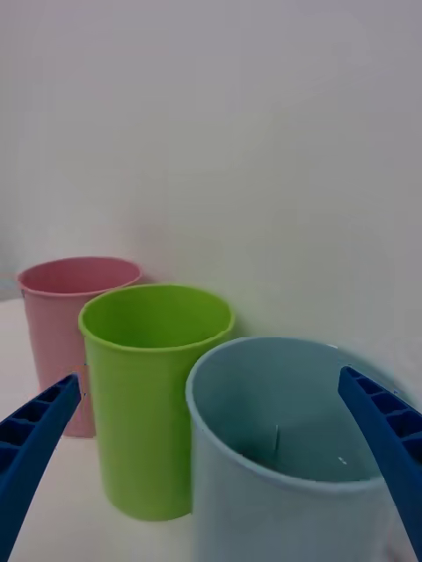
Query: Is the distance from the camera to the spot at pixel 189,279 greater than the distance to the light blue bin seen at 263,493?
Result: yes
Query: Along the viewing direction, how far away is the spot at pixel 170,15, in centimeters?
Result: 38.9cm
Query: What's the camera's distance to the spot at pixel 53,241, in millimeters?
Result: 759mm
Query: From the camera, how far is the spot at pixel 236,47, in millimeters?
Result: 346mm
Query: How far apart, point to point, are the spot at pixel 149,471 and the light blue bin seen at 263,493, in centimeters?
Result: 20.0cm
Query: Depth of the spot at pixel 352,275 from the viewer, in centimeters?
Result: 32.0cm
